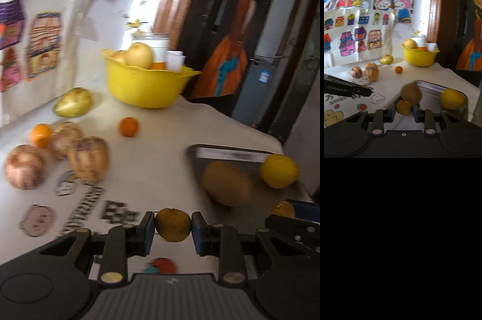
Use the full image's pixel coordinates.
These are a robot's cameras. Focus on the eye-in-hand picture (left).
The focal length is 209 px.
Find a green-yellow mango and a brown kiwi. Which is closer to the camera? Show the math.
Green-yellow mango: at (73, 102), depth ≈ 30.7 cm
Brown kiwi: at (227, 182), depth ≈ 23.9 cm
Depths: 23.9 < 30.7
Closer: brown kiwi
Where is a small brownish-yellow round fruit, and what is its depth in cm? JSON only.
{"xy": [173, 221], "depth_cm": 14.3}
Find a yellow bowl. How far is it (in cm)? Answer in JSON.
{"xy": [148, 90], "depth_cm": 38.2}
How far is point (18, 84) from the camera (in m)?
0.208
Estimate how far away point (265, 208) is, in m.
0.271
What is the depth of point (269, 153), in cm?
37.7
